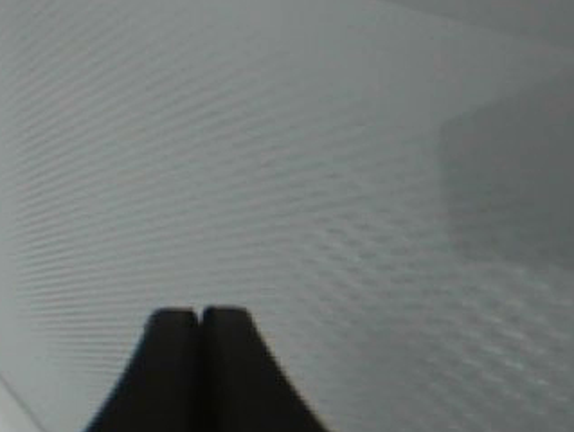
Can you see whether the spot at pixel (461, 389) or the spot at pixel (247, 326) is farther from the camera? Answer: spot at pixel (461, 389)
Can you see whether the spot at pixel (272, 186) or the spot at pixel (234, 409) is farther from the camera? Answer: spot at pixel (272, 186)
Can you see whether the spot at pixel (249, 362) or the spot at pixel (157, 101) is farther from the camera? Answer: spot at pixel (157, 101)
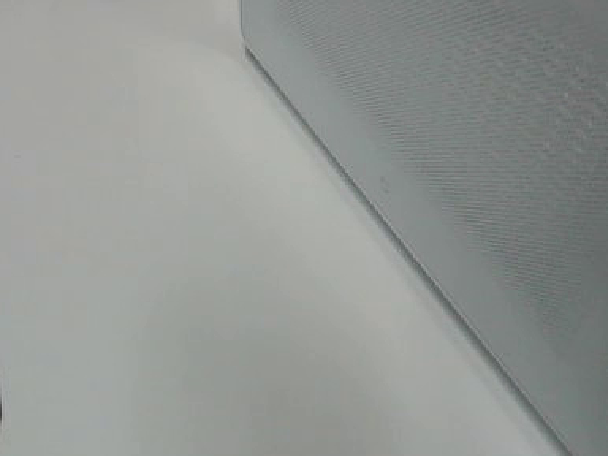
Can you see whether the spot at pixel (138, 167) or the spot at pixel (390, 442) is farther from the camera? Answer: spot at pixel (138, 167)
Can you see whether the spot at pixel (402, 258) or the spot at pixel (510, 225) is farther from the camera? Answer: spot at pixel (402, 258)
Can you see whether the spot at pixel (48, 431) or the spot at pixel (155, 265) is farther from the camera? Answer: spot at pixel (155, 265)
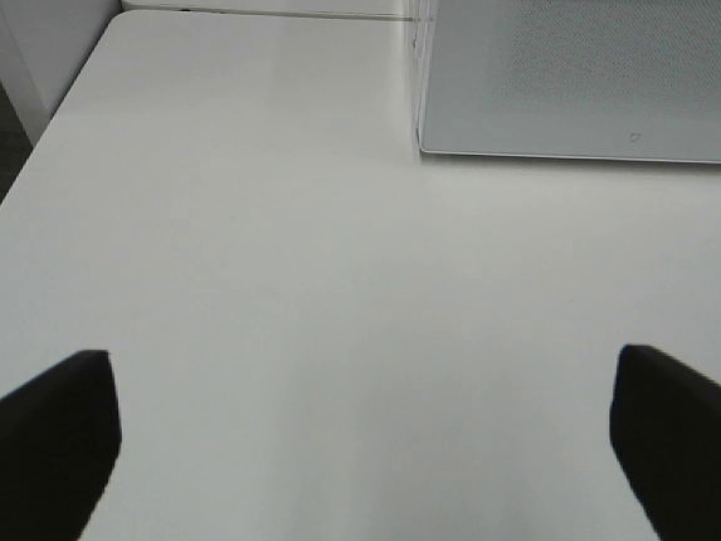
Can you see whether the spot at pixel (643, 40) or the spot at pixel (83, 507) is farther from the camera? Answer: spot at pixel (643, 40)
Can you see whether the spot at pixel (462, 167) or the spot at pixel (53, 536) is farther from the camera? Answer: spot at pixel (462, 167)
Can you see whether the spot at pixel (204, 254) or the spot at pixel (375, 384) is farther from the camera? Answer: spot at pixel (204, 254)
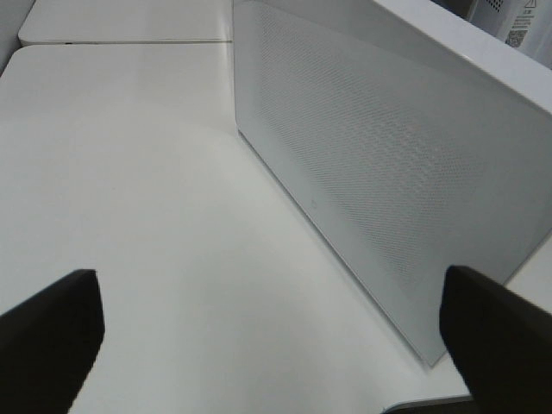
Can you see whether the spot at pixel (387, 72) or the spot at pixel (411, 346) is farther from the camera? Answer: spot at pixel (411, 346)
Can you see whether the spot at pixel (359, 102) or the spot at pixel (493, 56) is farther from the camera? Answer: spot at pixel (359, 102)
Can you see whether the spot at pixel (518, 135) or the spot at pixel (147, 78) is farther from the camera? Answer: spot at pixel (147, 78)
